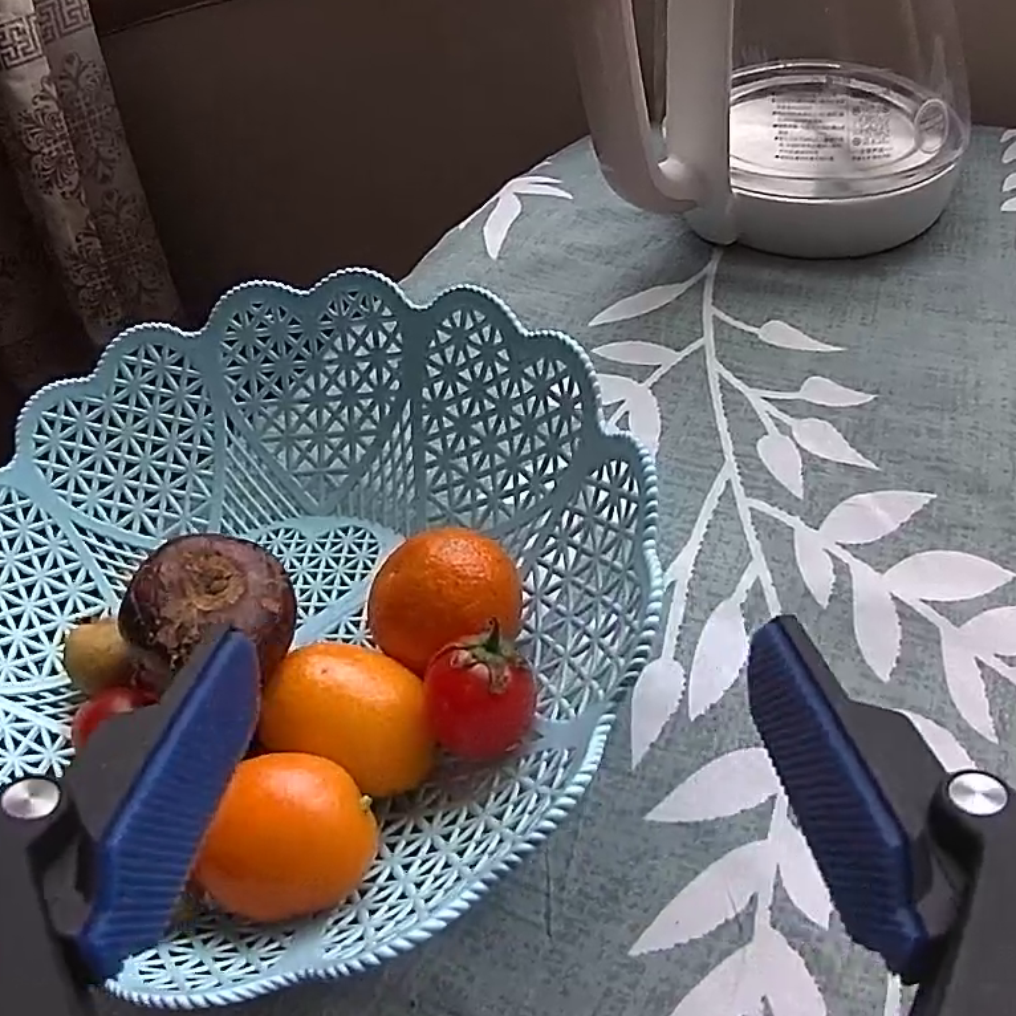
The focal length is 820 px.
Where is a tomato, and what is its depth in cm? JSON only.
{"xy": [475, 698], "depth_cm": 16.8}
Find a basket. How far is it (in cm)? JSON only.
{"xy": [299, 387], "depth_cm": 26.7}
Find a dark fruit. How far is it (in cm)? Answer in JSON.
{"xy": [207, 600], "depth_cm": 17.3}
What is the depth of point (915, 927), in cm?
5.5
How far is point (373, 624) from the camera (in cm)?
19.9
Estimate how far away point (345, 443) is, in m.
0.264
